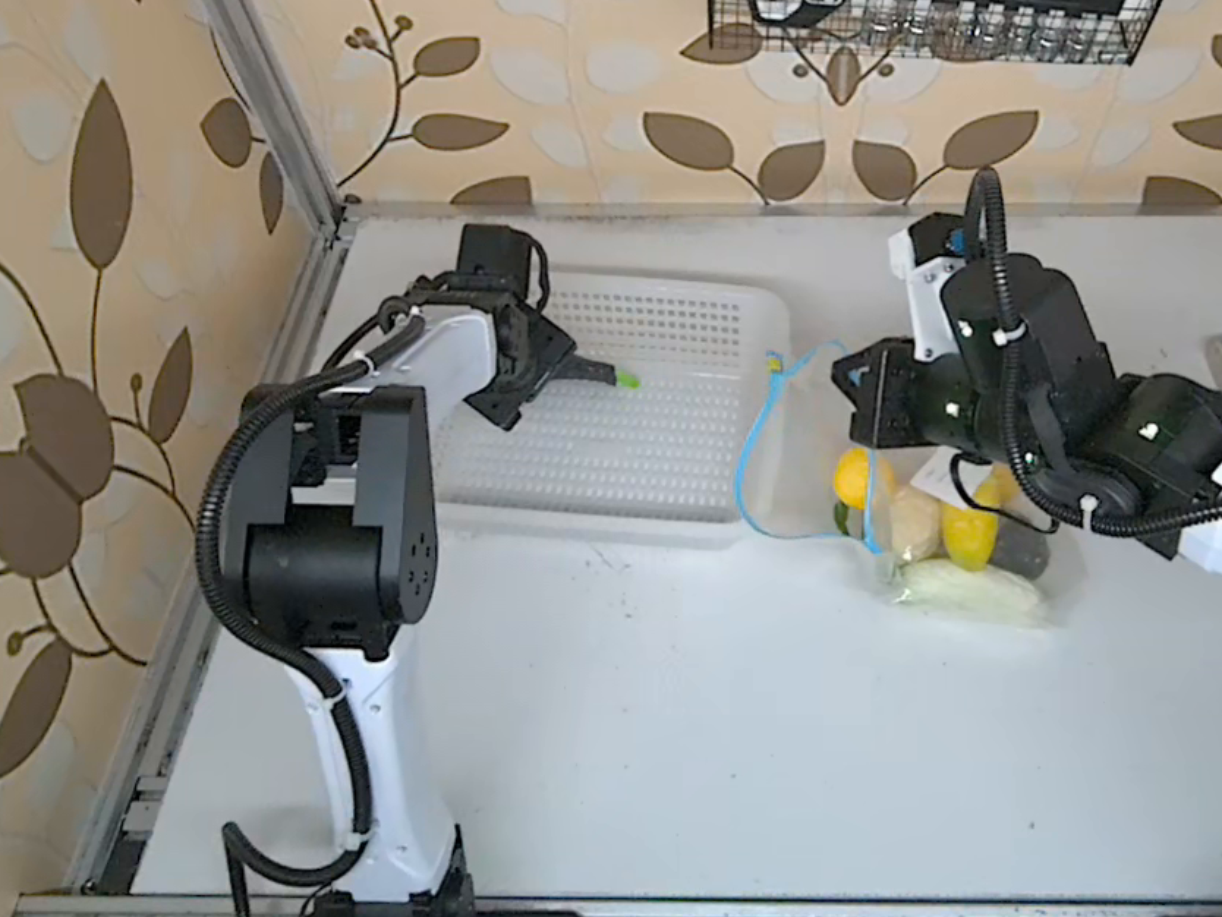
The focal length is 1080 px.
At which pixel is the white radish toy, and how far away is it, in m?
(997, 596), 0.892 m
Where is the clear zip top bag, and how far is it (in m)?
(947, 538), 0.889 m
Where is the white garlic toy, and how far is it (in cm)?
(916, 529), 89.4 cm
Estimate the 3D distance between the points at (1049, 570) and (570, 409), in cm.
47.5
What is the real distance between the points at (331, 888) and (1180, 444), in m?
0.552
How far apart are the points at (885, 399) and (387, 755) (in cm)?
34.7
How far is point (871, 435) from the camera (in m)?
0.653
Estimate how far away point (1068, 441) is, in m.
0.566
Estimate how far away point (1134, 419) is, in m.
0.548
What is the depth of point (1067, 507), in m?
0.546
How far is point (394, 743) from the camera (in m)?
0.597
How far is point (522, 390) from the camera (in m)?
0.929
